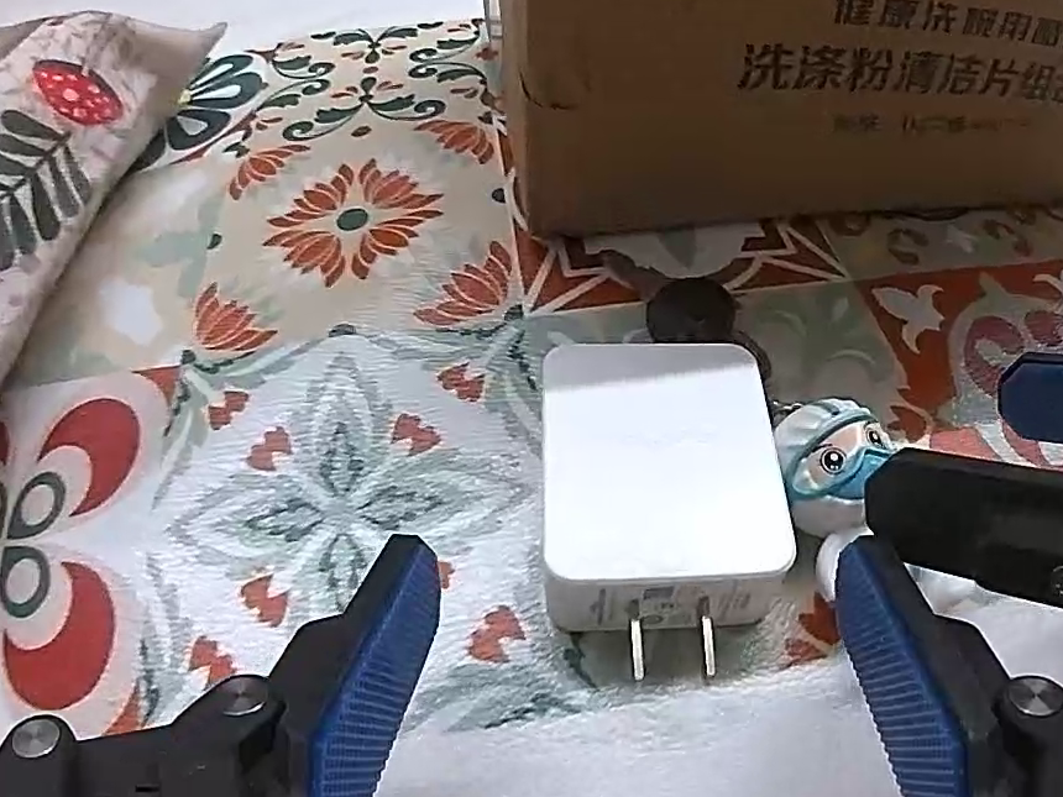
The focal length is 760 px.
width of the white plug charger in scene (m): 0.043
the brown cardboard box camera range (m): 0.165
